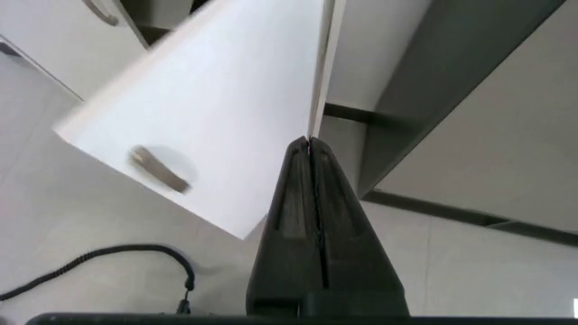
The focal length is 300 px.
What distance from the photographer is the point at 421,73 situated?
0.633m

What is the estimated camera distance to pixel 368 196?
1.039 meters

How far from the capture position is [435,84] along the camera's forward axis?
21.61 inches

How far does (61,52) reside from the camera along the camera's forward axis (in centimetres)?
53.7

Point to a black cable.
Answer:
[109, 250]

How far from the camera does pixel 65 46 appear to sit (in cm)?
51.7

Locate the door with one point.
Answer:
[217, 99]

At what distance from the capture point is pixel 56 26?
18.50 inches

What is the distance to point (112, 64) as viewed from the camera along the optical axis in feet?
1.778
